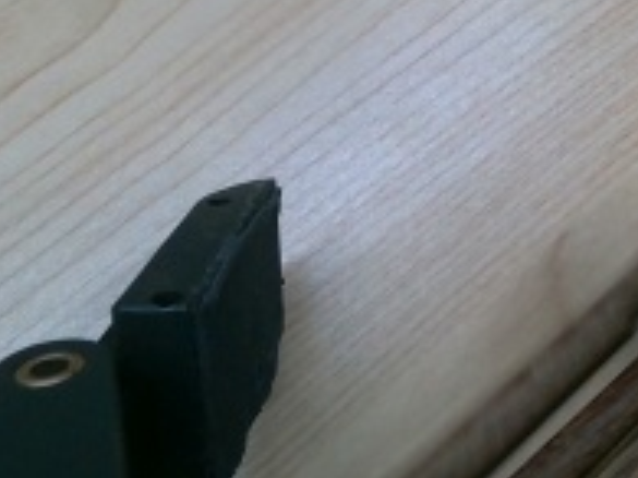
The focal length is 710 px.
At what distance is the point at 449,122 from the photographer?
0.12m

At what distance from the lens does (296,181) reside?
0.12 m

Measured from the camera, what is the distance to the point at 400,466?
102 mm

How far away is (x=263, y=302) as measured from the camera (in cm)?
8.8

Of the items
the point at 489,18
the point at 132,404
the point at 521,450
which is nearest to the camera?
the point at 132,404

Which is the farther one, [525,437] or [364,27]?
[364,27]

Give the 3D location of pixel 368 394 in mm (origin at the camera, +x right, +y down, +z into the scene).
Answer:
(8, 23, 106)

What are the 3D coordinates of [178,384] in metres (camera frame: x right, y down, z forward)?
(-0.013, 0.014, 0.071)

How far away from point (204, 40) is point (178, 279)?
6.8cm

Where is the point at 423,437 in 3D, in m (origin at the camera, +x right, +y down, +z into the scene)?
(0.015, 0.028, 0.103)

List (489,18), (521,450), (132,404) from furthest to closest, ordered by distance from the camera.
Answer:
(489,18), (521,450), (132,404)

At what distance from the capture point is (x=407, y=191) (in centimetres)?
11.6

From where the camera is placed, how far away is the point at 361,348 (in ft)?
0.36

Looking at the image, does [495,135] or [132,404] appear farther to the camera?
[495,135]

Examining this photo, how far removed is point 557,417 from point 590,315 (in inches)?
0.65

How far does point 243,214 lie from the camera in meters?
0.09

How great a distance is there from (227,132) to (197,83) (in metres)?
0.01

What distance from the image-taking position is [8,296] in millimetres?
115

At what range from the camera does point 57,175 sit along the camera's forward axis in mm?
121

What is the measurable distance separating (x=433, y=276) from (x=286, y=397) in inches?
1.13

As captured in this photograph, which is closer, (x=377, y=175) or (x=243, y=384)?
(x=243, y=384)

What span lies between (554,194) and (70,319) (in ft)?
0.26
